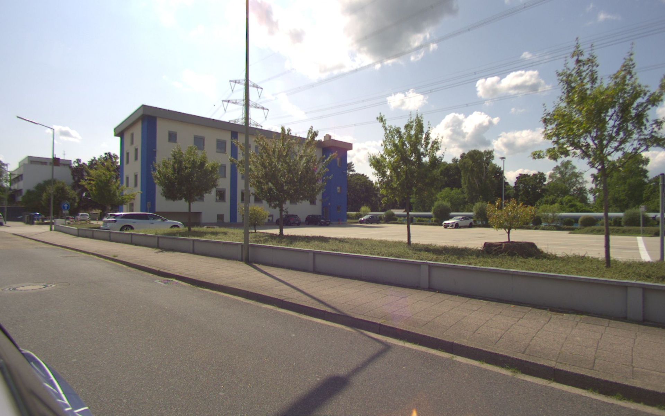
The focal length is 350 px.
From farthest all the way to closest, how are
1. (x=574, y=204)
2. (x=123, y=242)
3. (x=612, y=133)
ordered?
(x=574, y=204) > (x=123, y=242) > (x=612, y=133)

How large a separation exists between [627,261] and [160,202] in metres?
40.9

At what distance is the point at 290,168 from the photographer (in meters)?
12.8

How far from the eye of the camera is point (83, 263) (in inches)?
338

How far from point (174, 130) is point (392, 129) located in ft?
127

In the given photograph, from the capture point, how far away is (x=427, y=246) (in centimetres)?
703

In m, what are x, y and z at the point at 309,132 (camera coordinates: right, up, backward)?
(-0.70, 2.82, -13.48)

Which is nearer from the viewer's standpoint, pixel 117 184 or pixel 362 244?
pixel 362 244

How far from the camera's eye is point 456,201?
2672 inches

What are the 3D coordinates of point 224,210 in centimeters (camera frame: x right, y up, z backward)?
(-1306, -43, -4397)

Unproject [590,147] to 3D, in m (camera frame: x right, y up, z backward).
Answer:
(4.87, 1.07, -6.40)

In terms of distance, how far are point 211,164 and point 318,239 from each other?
985 cm

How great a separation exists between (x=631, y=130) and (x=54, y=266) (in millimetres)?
11808

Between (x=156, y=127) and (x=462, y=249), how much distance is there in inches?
1560

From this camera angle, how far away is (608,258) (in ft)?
16.7

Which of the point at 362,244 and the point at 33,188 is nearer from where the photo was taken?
the point at 362,244

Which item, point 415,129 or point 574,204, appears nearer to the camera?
point 415,129

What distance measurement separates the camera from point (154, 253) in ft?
33.4

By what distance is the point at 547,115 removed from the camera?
21.7ft

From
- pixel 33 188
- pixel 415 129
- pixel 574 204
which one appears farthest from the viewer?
pixel 33 188

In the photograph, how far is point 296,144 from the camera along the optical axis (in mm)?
14521

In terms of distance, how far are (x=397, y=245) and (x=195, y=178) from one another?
11762 mm

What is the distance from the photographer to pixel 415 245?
21.8 feet
